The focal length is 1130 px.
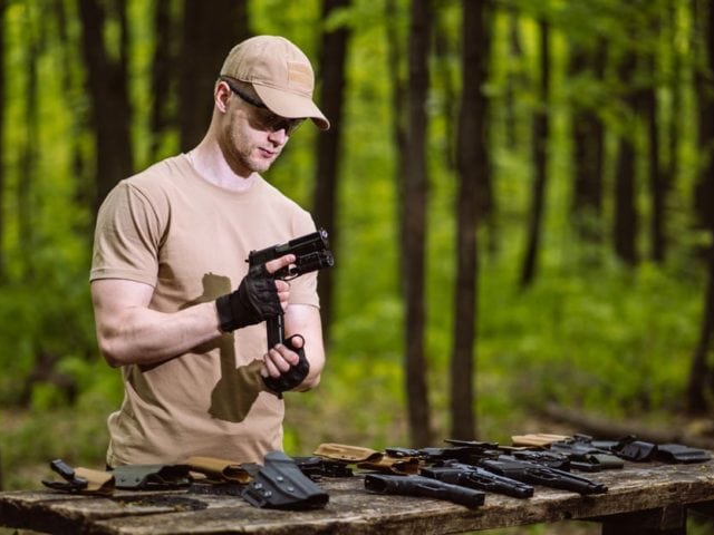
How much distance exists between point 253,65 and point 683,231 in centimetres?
2984

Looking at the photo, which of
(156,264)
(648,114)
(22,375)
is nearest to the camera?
(156,264)

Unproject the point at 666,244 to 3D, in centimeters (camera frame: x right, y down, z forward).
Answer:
(900, -67, 3281)

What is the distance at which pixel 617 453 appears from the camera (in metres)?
5.38

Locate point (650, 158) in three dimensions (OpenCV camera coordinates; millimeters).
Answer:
(6107, -2260, 23444)

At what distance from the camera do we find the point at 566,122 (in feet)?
117

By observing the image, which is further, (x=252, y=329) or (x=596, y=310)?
(x=596, y=310)

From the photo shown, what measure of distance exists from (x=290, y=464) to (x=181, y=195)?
1.05 meters

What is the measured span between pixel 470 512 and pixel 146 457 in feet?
3.89

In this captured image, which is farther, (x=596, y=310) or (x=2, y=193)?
(x=2, y=193)

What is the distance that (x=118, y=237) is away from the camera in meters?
3.94

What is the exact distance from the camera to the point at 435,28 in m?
25.6

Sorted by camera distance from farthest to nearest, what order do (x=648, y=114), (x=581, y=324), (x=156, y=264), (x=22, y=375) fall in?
(x=648, y=114) → (x=581, y=324) → (x=22, y=375) → (x=156, y=264)

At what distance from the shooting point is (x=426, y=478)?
4.22 metres

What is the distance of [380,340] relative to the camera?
794 inches

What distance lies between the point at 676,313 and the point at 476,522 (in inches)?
645

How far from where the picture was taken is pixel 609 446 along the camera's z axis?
5455mm

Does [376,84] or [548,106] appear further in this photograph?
[376,84]

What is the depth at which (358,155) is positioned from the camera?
32.1 metres

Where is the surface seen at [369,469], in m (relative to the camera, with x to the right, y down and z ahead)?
(0.05, 0.82, 4.61)

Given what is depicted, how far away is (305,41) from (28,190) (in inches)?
405

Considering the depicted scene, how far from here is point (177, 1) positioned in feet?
83.5

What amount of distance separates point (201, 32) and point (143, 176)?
8.33 m
